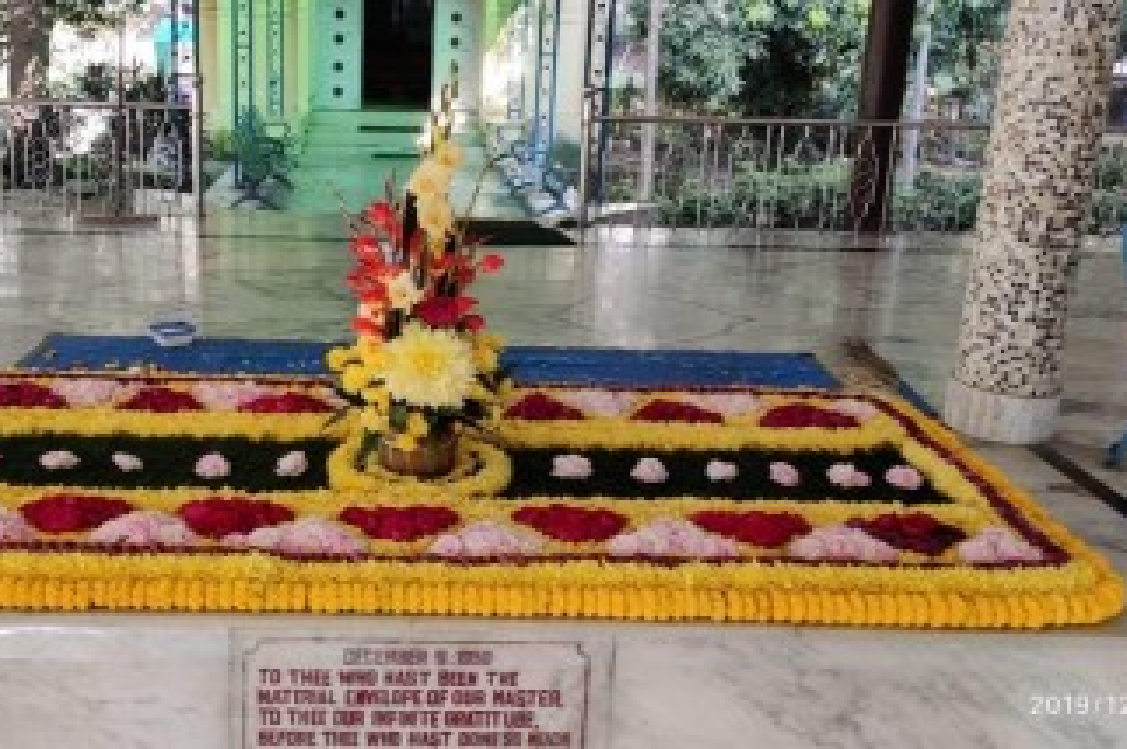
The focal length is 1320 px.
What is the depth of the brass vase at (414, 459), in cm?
294.9
